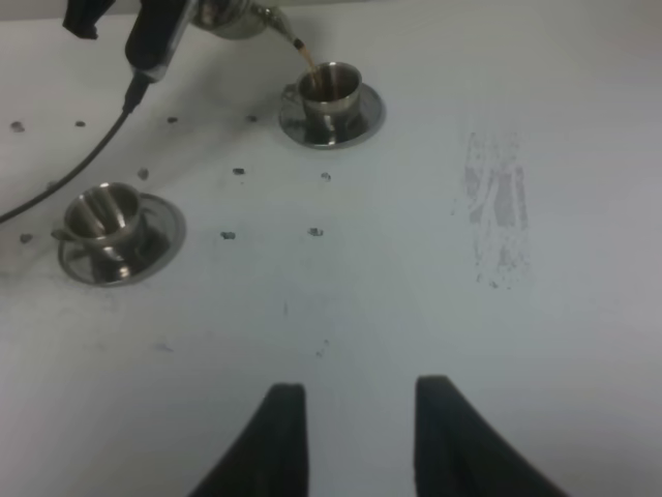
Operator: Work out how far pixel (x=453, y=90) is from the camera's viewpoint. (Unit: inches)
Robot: 23.0
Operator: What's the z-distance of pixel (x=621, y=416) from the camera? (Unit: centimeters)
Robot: 37.0
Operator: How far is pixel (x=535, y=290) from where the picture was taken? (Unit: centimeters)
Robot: 43.3
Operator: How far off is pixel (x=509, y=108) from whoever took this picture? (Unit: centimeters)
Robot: 56.0
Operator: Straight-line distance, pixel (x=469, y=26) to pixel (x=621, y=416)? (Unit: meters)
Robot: 0.434
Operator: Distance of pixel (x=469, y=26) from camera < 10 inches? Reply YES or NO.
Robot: NO
